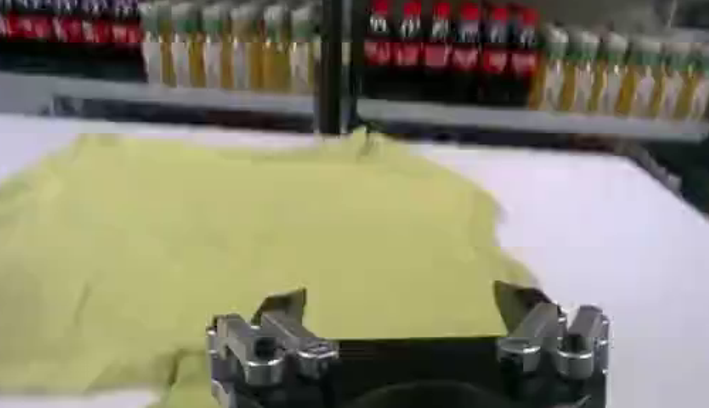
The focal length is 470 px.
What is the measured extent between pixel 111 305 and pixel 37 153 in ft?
1.159

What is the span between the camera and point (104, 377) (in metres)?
0.283

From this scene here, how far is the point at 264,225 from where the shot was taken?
0.452 m

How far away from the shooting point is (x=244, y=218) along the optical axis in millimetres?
462

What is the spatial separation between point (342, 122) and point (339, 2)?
27.3 centimetres

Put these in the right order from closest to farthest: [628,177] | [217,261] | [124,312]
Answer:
1. [124,312]
2. [217,261]
3. [628,177]

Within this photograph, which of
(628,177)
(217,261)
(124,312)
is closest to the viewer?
(124,312)

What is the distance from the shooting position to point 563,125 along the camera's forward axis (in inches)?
44.32

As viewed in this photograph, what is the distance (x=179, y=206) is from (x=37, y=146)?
0.265 meters

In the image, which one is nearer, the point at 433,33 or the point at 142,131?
the point at 142,131

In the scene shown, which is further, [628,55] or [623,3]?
[623,3]

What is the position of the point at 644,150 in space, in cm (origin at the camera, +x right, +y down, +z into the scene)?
(86.5, -15.8, 132.5)

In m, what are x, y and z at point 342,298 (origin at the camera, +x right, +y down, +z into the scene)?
(-0.008, 0.071, 0.356)

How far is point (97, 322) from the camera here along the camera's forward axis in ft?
1.061

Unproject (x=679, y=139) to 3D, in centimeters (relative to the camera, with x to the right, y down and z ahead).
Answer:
(81.9, -16.2, 110.9)

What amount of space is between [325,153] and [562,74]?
765mm

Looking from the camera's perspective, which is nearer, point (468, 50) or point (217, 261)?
point (217, 261)

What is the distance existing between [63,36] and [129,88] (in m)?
0.198

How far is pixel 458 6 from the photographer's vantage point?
1.107 metres

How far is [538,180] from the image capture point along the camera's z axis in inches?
23.04

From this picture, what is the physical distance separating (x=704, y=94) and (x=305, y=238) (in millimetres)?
1151

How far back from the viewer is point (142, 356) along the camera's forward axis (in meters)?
0.298

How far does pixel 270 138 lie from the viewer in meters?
0.682
